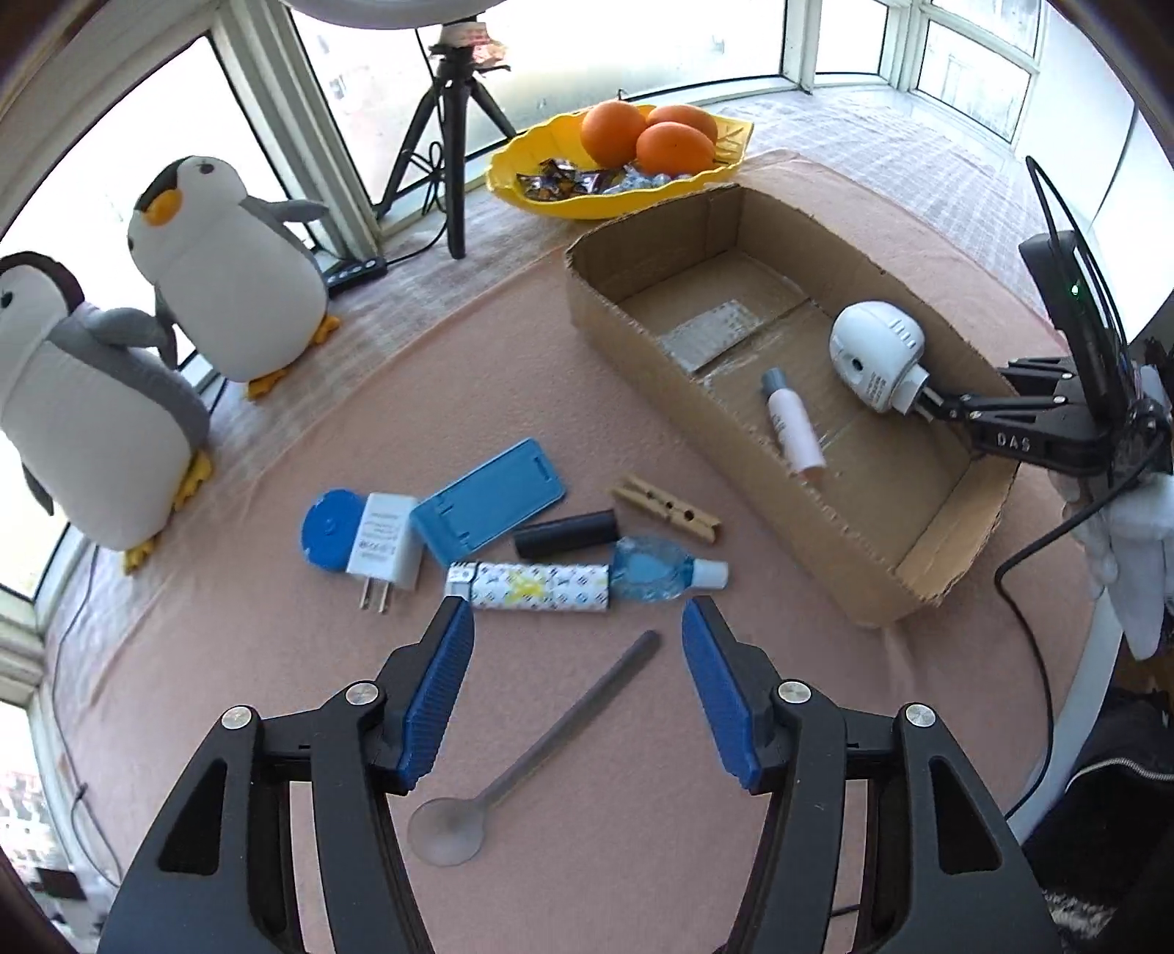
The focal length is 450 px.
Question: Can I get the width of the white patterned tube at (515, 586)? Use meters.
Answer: 0.022 m.

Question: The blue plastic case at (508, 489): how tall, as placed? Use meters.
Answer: 0.020 m.

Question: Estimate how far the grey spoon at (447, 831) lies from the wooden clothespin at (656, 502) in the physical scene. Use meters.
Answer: 0.202 m.

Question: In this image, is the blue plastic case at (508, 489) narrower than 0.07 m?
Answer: Yep.

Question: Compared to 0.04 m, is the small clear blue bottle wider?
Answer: Nope.

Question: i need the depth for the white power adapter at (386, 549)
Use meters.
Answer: 0.215 m.

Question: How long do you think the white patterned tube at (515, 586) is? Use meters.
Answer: 0.080 m.

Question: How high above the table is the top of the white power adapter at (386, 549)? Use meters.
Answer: 0.023 m.

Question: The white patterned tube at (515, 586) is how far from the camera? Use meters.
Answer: 0.212 m.

